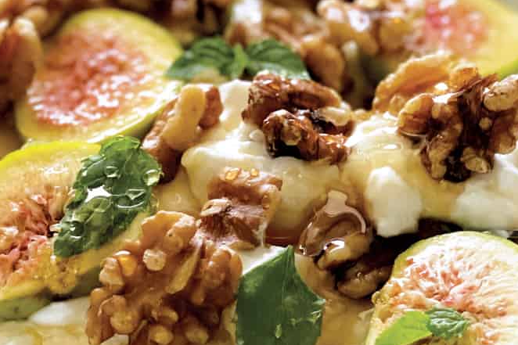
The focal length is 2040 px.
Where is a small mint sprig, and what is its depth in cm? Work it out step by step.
Position in the image: (235, 60)
Endpoints: (170, 64), (300, 59)
Span in pixels = √((300 - 170)² + (64 - 59)²) = 130 px
Real span ≈ 3.1 cm
Depth = focal length · real span / span in pixels = 2040 · 3.1 / 130 = 48.6 cm
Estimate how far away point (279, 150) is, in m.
0.444
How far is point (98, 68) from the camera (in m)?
0.494
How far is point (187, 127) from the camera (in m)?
0.451
